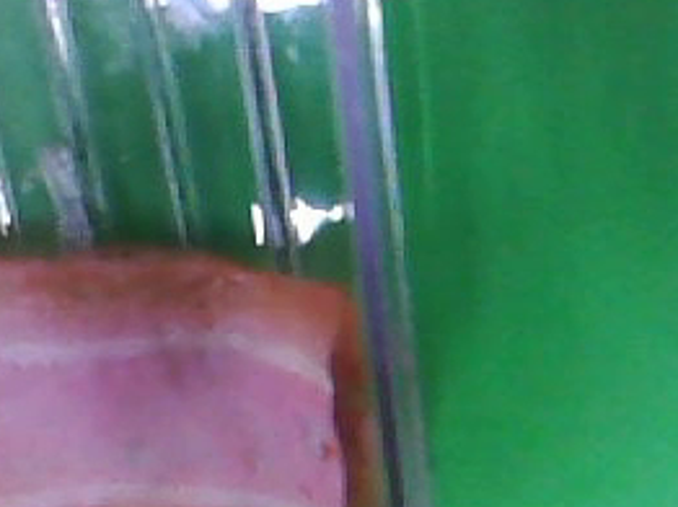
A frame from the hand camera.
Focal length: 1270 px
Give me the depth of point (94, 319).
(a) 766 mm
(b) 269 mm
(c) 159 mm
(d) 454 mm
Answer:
c
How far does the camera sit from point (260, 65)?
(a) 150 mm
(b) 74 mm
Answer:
a
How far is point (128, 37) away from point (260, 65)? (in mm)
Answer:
15 mm.
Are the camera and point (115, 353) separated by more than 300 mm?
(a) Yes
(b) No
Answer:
b
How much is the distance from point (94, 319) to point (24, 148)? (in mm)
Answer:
22 mm.
